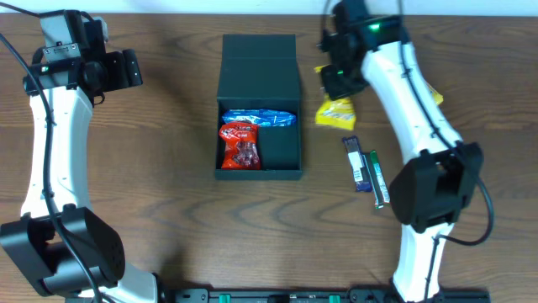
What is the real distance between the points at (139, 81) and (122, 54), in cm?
5.7
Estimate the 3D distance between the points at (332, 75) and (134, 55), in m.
0.375
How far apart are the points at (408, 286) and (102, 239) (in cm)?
49.2
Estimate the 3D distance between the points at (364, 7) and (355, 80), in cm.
12.6
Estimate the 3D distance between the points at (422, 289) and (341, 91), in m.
0.380
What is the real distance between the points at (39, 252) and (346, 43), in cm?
50.5
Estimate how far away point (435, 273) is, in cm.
62.7
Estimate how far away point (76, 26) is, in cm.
57.7
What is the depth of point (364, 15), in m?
0.636
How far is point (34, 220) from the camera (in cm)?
41.8
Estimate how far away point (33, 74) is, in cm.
51.1
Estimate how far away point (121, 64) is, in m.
0.689
